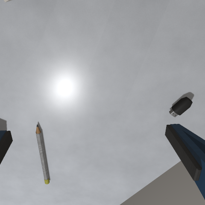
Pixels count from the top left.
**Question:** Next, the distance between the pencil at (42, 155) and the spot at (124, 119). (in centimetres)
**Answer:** Roughly 14.8 cm.

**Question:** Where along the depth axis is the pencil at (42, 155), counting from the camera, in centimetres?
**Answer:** It's roughly 32.0 cm from the lens.

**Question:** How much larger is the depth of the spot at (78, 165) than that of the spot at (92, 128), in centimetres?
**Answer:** Approximately 4.8 cm.

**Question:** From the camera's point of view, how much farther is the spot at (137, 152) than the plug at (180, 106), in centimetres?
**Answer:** About 6.5 cm further away.

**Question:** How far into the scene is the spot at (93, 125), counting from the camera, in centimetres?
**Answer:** Somewhere near 29.4 cm.

